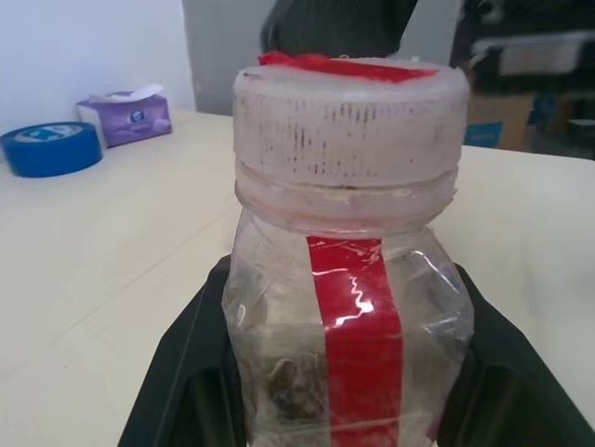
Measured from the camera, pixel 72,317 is 26.4 centimetres away.
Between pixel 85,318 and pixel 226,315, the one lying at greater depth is pixel 85,318.
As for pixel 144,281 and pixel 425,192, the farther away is pixel 144,281.
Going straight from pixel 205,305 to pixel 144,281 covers 25.5 centimetres.
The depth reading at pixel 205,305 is 6.9 centimetres.
